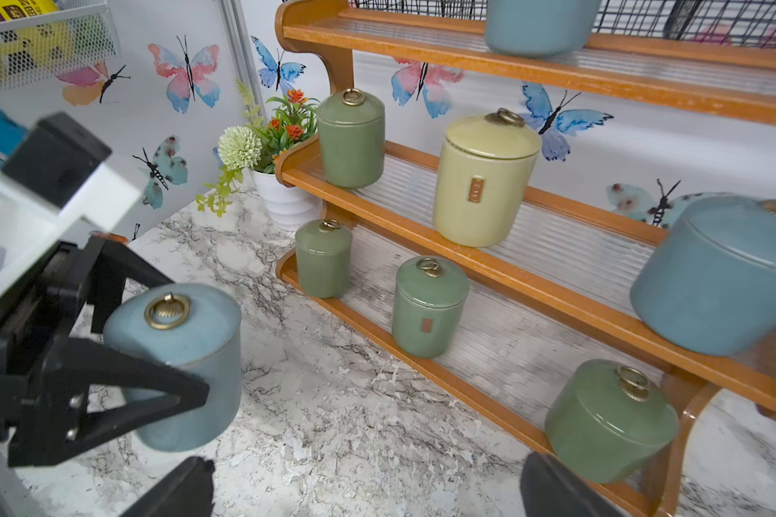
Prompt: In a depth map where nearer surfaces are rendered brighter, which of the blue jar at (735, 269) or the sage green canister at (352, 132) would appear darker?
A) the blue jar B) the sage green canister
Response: B

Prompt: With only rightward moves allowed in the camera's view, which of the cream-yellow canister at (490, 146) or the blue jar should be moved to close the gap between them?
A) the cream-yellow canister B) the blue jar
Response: A

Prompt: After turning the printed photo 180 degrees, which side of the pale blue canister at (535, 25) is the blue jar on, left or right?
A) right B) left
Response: B

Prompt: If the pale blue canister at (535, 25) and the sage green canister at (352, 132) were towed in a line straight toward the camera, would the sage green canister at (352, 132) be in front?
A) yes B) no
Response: B

